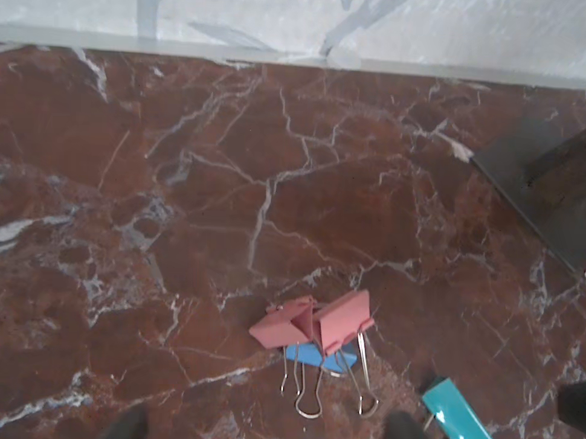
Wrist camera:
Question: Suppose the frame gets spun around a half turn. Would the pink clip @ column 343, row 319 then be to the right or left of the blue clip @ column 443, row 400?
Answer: right

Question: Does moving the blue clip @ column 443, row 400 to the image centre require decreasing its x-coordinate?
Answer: yes

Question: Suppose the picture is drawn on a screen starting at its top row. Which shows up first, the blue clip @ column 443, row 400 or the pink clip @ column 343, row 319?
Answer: the pink clip

